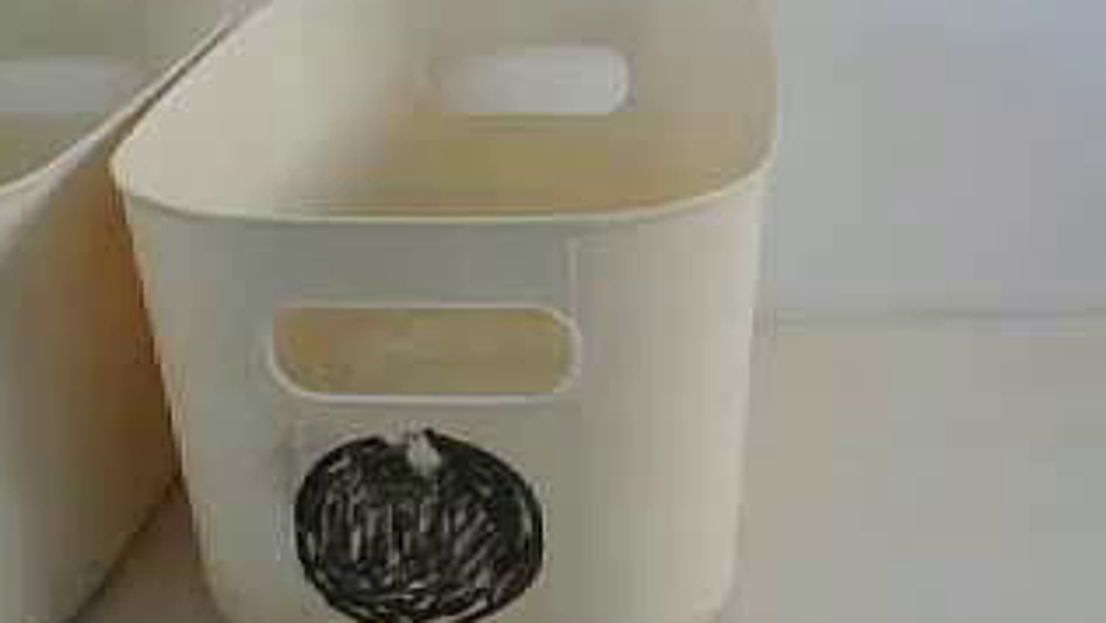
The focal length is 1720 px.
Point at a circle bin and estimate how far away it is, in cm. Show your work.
Location: (470, 449)
Opposite edges: (155, 325), (750, 325)
Apparent size = 750 - 155 = 595 px
Real size ≈ 15.6 cm
Depth = focal length · real size / apparent size = 1720 · 15.6 / 595 = 45.1 cm
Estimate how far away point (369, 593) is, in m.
0.475
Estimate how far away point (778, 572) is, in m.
0.534
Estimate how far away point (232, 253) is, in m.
0.424
